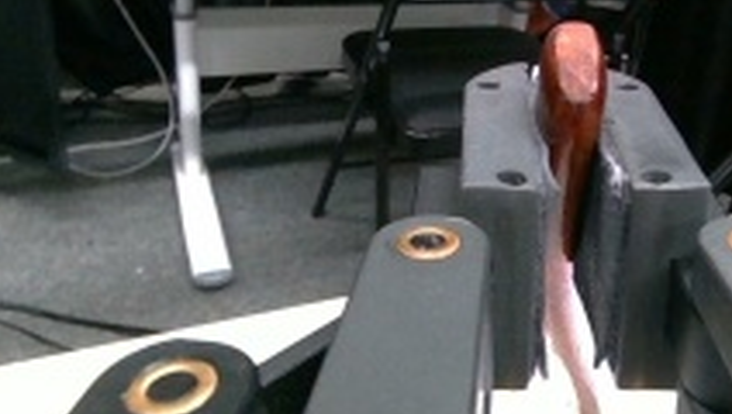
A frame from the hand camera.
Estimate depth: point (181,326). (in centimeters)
Maybe 130.3 cm.

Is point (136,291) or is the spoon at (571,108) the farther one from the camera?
It would be point (136,291).

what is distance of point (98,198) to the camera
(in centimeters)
Its depth is about 159.8 cm.

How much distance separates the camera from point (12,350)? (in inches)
49.5 in, roughly.

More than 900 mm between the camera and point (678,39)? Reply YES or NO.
YES

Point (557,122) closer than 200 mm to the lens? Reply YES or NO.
YES

